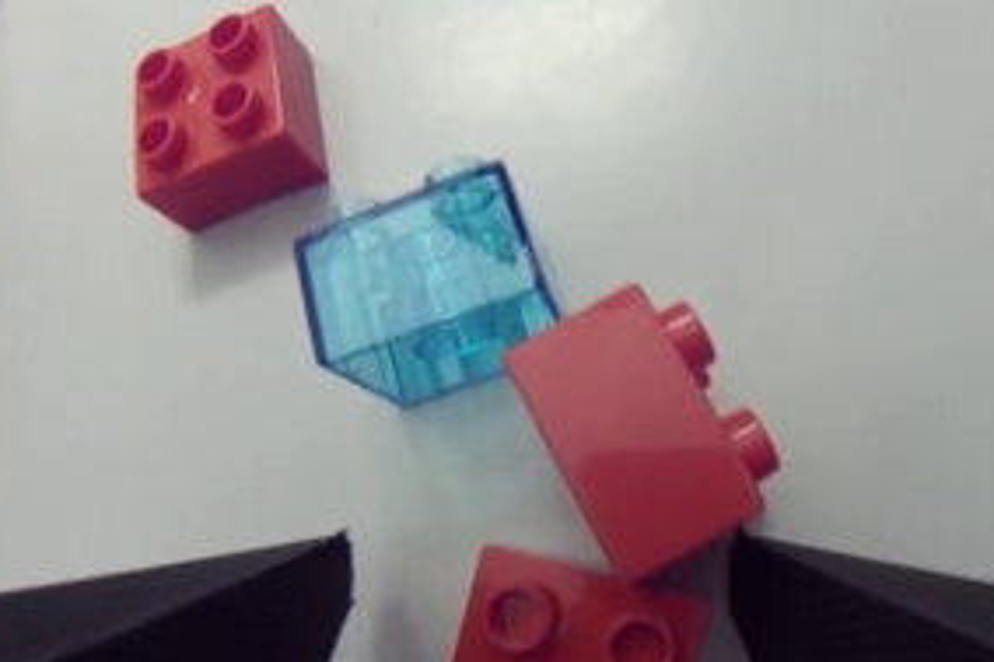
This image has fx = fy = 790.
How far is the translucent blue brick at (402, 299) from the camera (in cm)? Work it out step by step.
True size ≈ 3.1 cm
Endpoints: (312, 332), (533, 253)
Size in the image = sqrt((533 - 312)^2 + (332 - 253)^2) = 235 px
Depth = focal length * true size / size in the image = 790 * 3.1 / 235 = 10.4 cm
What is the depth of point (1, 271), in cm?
15.4
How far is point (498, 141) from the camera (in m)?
0.138
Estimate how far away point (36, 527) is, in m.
0.137
